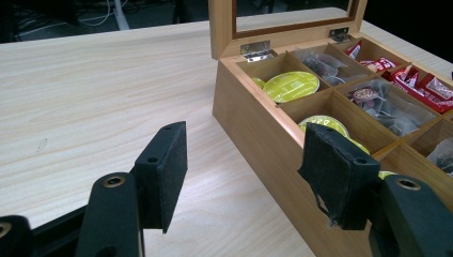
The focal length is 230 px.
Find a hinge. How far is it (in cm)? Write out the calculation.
Pixel: (255, 50)
Edge pixels: (255, 43), (258, 60)
Size in pixels = sqrt((258 - 255)**2 + (60 - 43)**2) = 17 px
Real size ~ 1.9 cm
Depth = focal length * real size / size in pixels = 230 * 1.9 / 17 = 25.7 cm
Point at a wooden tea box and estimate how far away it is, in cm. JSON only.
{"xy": [259, 120], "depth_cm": 19.8}
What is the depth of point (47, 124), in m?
0.24
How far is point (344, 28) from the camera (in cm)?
30.3
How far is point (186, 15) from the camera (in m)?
0.99
